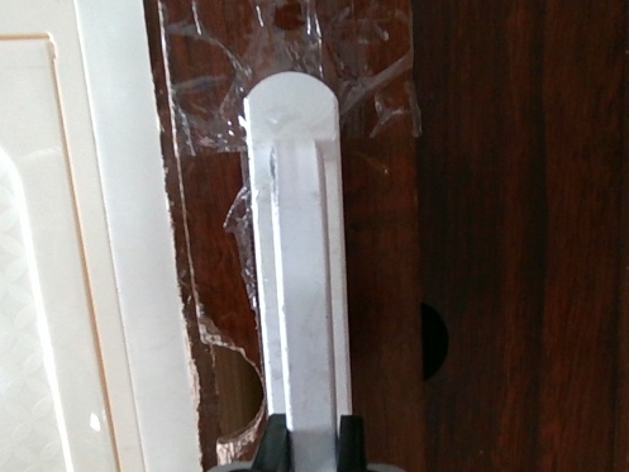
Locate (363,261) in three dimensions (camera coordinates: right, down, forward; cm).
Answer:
(1.7, 0.9, 16.4)

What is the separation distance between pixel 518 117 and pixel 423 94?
0.042 m

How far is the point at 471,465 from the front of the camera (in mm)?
224

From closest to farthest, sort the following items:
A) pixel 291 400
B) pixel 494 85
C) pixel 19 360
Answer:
pixel 291 400 → pixel 494 85 → pixel 19 360

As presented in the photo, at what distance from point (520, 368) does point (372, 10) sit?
0.540 feet

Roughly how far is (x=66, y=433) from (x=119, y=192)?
0.384 feet

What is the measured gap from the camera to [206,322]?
17.1cm

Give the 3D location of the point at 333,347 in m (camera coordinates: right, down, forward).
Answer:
(0.006, 0.032, 0.140)

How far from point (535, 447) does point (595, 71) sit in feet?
0.564

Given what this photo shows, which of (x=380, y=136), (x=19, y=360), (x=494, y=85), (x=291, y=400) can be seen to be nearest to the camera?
(x=291, y=400)

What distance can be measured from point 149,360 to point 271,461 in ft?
0.392

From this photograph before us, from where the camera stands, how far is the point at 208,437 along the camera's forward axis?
19.3 centimetres

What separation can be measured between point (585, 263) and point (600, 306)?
22 millimetres

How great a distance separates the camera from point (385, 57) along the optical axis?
0.155 m

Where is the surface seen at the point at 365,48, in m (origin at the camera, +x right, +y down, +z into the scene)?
(0.016, -0.058, 0.154)

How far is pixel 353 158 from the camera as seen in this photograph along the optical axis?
159mm

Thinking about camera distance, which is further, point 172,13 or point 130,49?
point 130,49

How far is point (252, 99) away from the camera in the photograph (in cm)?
13.7

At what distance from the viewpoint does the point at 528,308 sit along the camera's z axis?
0.702 feet

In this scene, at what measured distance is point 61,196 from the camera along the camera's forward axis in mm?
217

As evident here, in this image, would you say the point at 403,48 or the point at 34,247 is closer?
the point at 403,48

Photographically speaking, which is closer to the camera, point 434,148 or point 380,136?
point 380,136

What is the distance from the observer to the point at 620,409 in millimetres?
221
